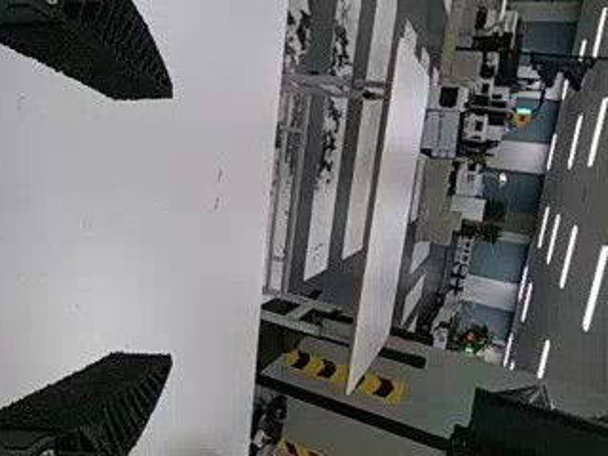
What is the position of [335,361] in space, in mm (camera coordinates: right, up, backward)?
(205, -867, -2660)

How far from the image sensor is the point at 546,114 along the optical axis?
30.705 feet

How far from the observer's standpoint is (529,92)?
9329mm

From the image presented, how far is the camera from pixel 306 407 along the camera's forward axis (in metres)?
2.714

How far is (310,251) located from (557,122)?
9073 mm

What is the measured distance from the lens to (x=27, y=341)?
0.360 metres

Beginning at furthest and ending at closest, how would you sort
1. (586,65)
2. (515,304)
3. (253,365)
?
(515,304) → (586,65) → (253,365)

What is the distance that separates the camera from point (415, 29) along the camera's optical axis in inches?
162.76

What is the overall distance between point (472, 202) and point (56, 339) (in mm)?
10095

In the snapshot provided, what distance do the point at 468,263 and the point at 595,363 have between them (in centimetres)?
565.3

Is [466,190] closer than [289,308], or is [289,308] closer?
[289,308]

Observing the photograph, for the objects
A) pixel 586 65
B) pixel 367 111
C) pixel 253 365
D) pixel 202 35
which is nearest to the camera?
pixel 202 35

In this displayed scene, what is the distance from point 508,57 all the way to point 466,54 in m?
3.050

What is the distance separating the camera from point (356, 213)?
11.550 feet

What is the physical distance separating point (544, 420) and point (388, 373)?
1.136m

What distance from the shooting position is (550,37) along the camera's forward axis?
30.702 ft

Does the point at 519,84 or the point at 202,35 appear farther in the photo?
the point at 519,84

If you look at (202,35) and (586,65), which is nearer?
(202,35)

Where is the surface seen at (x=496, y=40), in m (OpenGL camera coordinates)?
(3.310, 3.221, -6.827)

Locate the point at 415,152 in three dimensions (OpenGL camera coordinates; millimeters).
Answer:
(461, 312, -1682)

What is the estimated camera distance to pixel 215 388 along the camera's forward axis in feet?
2.099

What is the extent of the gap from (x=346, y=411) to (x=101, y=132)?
163.2 centimetres

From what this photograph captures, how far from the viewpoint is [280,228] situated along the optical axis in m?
2.330
